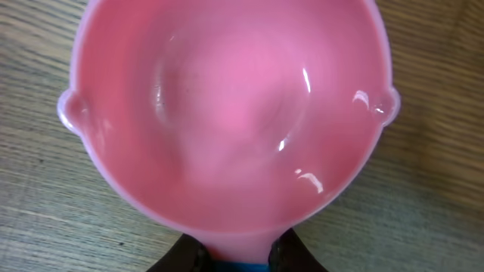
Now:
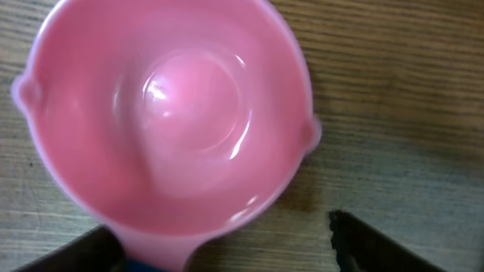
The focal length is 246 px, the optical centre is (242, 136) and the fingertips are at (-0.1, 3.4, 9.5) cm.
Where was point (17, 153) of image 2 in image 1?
[30, 147]
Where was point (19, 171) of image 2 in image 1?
[27, 166]
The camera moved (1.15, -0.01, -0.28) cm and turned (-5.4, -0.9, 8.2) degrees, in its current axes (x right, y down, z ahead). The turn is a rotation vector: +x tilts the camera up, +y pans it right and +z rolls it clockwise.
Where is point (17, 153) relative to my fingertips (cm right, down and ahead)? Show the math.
Match in image 1: (30, 147)
Lens distortion: small
Without the rotation = (30, 147) rotated by (5.4, 0.9, -8.2) degrees = (40, 153)
Parallax in x = 40 − 17 = 23 px
Pixels from centre = 40 − 242 = -202 px
Depth = (focal length × move right − pixels from centre × move ahead) ÷ parallax = (246 × 1.15 − (-202) × (-0.28)) ÷ 23 = (282.9 − 56.56) ÷ 23 = 226.34 ÷ 23 = 9.8 cm
Right of the camera = (x − centre x) × depth ÷ focal length = (17 − 242) × 9.8 ÷ 246 = -9.0 cm
Down from the camera = (y − centre y) × depth ÷ focal length = (153 − 136) × 9.8 ÷ 246 = 0.7 cm
Offset = (right, down, depth) − fingertips = (-9.0, 0.7, 9.8) − (-0.1, 3.4, 9.5) = (-8.9, -2.7, 0.3) cm
Would closing now pinch that exact spot? no
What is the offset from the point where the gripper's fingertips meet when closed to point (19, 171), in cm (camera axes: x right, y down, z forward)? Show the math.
Match in image 1: (27, 166)
Lens distortion: small
Without the rotation = (27, 166) rotated by (5.4, 0.9, -8.2) degrees = (41, 172)
Parallax in x = 41 − 19 = 22 px
Pixels from centre = 41 − 242 = -201 px
Depth = (focal length × move right − pixels from centre × move ahead) ÷ parallax = (246 × 1.15 − (-201) × (-0.28)) ÷ 22 = (282.9 − 56.28) ÷ 22 = 226.62 ÷ 22 = 10.3 cm
Right of the camera ≈ -9.5 cm
Down from the camera ≈ 1.5 cm
Offset = (right, down, depth) − fingertips = (-9.5, 1.5, 10.3) − (-0.1, 3.4, 9.5) = (-9.4, -1.9, 0.8) cm
Would closing now pinch that exact spot? no
